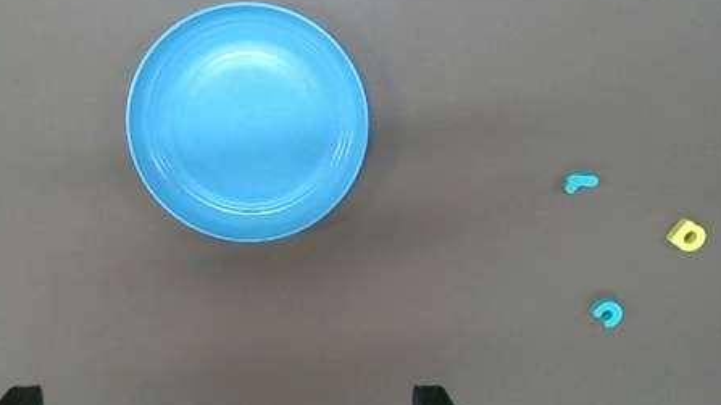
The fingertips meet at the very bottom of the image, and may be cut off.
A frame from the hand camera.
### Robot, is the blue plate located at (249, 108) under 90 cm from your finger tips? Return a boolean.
true

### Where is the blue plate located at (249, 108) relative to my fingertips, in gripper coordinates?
0.7 cm left, then 7.6 cm up, then 36.5 cm forward

